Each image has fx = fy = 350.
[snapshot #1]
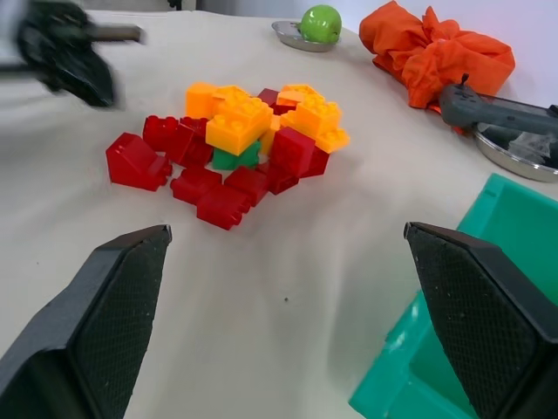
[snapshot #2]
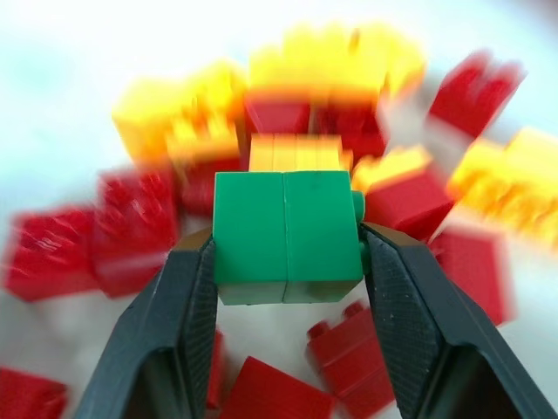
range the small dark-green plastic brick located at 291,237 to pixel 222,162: 74 mm.
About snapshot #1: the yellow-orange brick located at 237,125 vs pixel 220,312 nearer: Pixel 220,312.
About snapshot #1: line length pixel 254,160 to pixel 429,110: 335 mm.
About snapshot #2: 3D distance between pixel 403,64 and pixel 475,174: 80 mm.
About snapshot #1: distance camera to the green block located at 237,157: 286 mm.
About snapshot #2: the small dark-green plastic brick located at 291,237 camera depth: 89 mm.
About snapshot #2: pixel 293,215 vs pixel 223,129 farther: Pixel 223,129.
